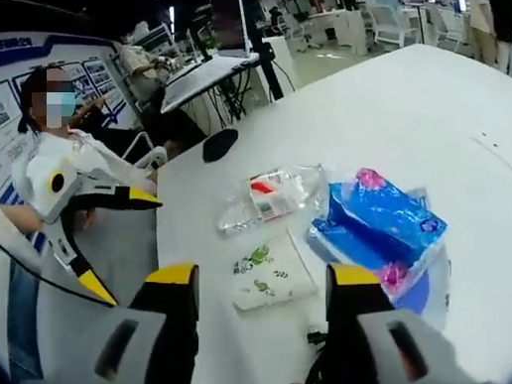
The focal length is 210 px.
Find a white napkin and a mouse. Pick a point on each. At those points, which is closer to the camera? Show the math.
White napkin: at (271, 273), depth ~ 16.9 cm
Mouse: at (219, 144), depth ~ 46.4 cm
Compare the depths: 16.9 < 46.4
Answer: white napkin
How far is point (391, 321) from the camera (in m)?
0.042
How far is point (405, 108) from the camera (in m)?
0.341
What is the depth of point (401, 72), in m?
0.454
